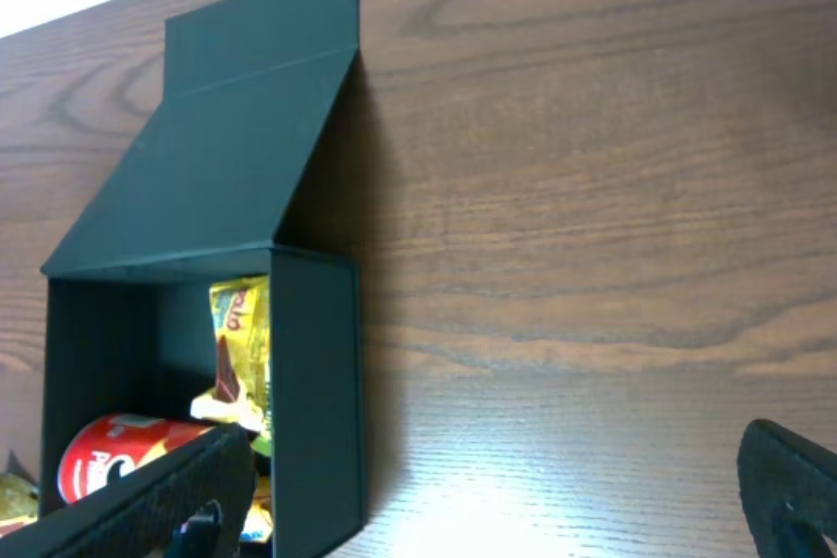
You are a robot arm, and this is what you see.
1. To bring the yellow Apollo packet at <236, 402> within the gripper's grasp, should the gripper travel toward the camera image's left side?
yes
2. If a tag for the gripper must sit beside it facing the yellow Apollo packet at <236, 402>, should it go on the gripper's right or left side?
left
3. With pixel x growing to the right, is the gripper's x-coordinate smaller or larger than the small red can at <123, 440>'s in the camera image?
larger
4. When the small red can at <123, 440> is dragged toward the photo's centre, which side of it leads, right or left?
right
